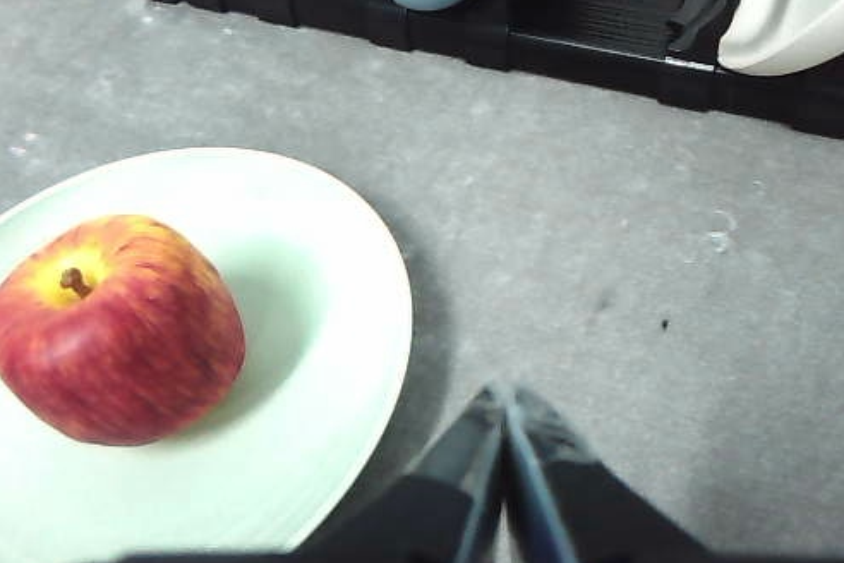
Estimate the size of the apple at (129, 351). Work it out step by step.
Physical span ≈ 7.4 cm
Opposite edges: (48, 243), (186, 427)
Span in pixels = sqrt((186 - 48)^2 + (427 - 243)^2) = 230 px
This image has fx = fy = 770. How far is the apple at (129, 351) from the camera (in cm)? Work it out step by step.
Distance from the camera = focal length * physical span / span in pixels = 770 * 7.4 / 230 = 24.8 cm
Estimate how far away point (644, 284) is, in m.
0.302
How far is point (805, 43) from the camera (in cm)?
27.1
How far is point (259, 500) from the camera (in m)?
0.258
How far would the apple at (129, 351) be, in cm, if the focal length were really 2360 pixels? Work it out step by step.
Distance from the camera = focal length * physical span / span in pixels = 2360 * 7.4 / 230 = 75.9 cm
